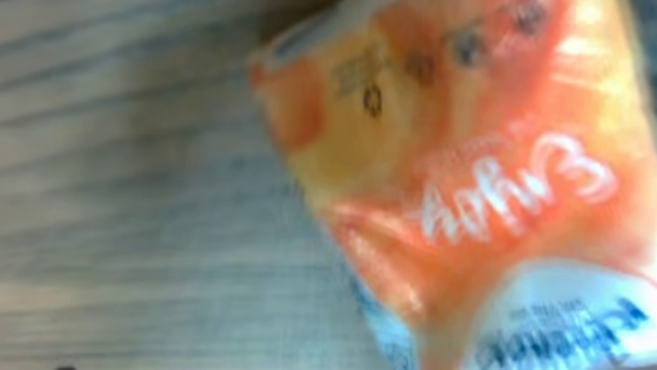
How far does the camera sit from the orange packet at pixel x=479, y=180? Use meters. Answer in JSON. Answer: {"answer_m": 0.086}
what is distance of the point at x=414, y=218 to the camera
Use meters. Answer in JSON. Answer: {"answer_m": 0.090}
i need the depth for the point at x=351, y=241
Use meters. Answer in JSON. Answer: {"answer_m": 0.093}
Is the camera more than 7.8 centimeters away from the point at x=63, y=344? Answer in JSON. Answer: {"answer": true}
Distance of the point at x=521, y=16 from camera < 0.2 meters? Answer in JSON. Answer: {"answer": true}
